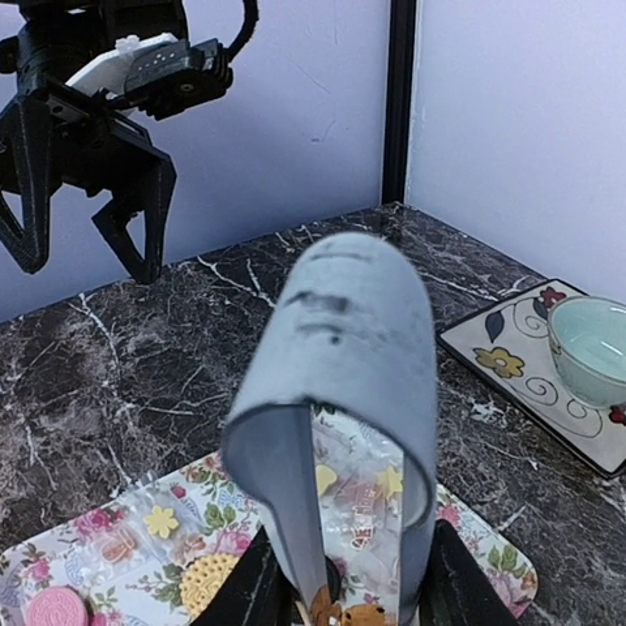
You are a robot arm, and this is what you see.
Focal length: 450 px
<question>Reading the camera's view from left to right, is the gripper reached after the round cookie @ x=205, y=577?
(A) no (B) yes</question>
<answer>B</answer>
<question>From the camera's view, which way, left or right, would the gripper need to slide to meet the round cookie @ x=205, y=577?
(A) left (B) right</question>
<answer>A</answer>
